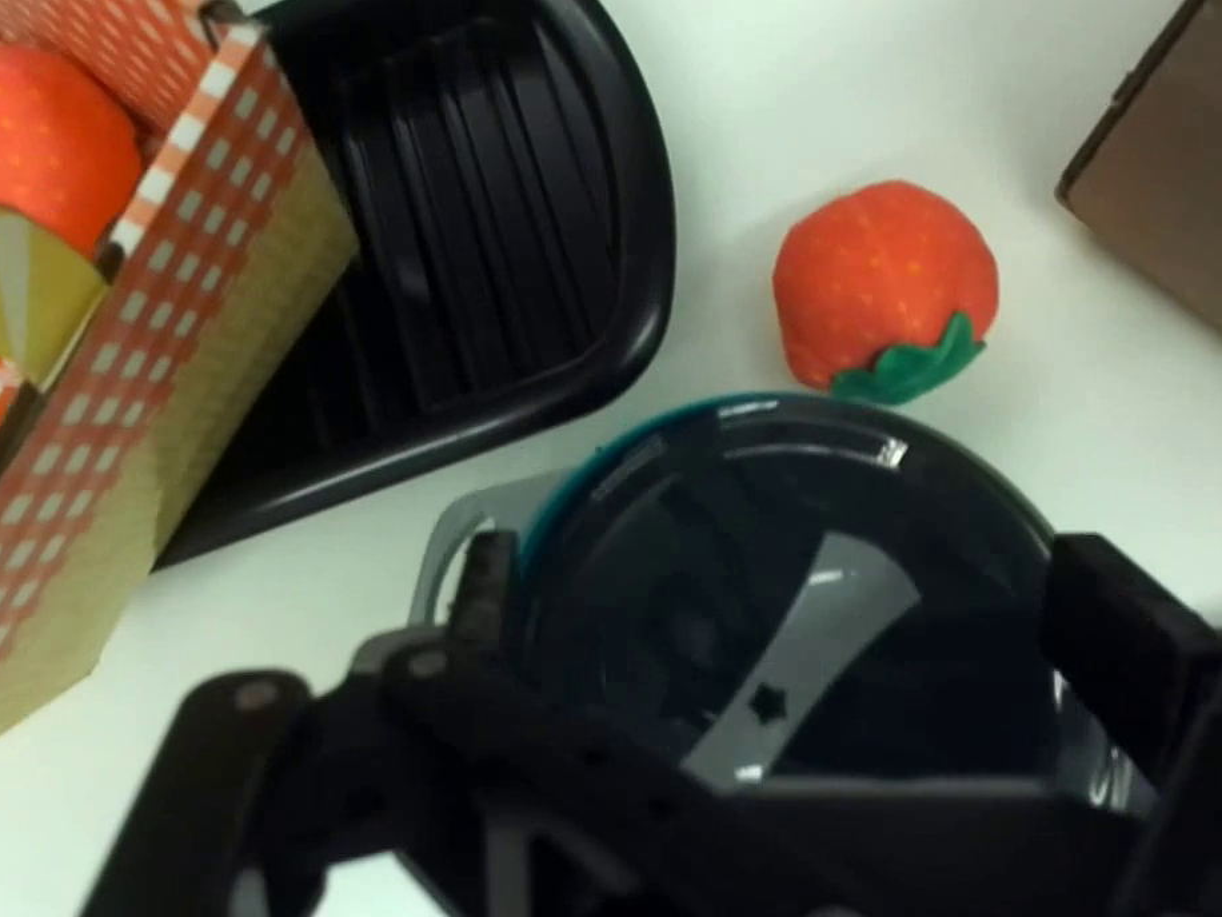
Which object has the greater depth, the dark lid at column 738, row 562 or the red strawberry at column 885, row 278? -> The red strawberry is the more distant one.
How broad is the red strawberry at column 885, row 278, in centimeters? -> roughly 5.5 centimeters
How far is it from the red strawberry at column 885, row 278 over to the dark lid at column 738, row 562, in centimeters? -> Around 9.0 centimeters, point to point.
